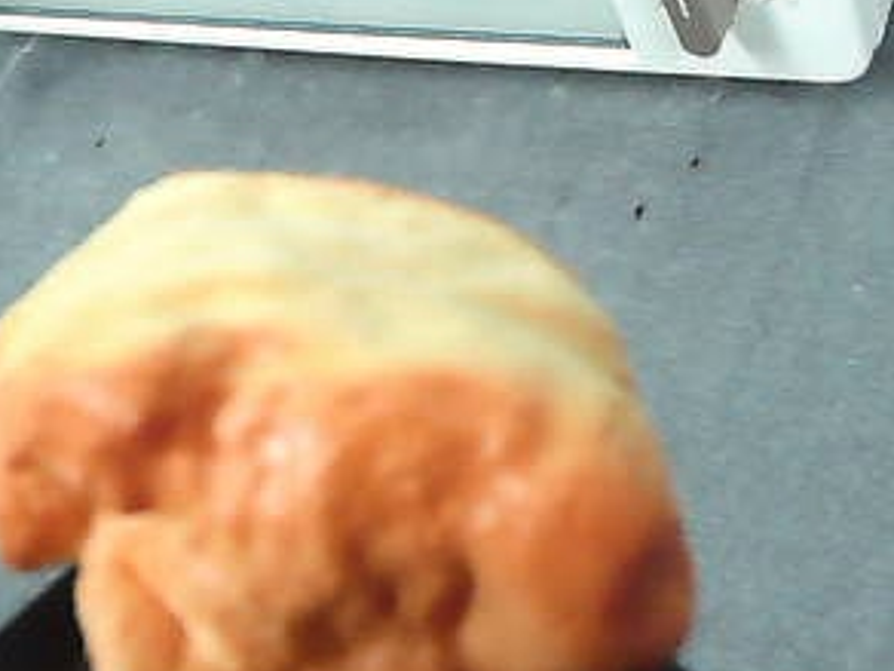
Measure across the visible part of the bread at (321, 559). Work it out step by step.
True size ≈ 3.8 cm
Endpoints: (91, 664), (646, 414)
Size in pixels = √((646 − 91)² + (664 − 414)²) = 609 px
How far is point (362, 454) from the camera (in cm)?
7.7
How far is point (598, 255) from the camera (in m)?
0.404
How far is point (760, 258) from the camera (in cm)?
38.1
